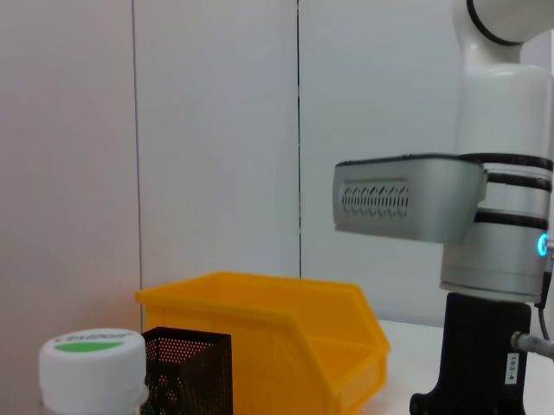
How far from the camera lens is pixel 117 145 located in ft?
1.820

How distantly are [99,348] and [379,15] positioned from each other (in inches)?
31.30

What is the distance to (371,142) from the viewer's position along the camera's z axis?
86.2cm

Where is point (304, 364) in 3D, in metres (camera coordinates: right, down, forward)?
(0.027, 0.124, 0.424)

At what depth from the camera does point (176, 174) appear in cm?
63.6

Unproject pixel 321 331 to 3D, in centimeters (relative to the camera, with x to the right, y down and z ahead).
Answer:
(5.3, 12.8, 55.6)

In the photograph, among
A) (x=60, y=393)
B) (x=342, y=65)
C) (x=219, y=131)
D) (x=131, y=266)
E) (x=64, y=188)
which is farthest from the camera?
(x=342, y=65)

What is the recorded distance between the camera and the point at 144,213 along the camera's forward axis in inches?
23.30

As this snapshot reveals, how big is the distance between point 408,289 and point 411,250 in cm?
6.4

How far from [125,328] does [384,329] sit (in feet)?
1.315

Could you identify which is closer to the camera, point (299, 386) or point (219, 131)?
point (299, 386)

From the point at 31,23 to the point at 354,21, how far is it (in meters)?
0.539

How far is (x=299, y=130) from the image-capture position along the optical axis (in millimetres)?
912

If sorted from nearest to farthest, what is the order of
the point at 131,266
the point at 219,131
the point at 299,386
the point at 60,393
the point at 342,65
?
the point at 60,393 < the point at 299,386 < the point at 131,266 < the point at 219,131 < the point at 342,65

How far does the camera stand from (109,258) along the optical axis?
0.549 m

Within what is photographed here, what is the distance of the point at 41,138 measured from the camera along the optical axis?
1.567ft

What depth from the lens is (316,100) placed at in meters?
0.890

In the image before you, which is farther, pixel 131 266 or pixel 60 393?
pixel 131 266

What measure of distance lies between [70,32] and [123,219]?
191mm

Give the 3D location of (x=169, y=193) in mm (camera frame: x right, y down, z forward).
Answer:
(-121, -20, 626)

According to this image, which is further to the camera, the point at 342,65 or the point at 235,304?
the point at 342,65

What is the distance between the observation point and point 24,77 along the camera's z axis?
46.1 centimetres

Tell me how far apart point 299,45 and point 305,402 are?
0.642 metres
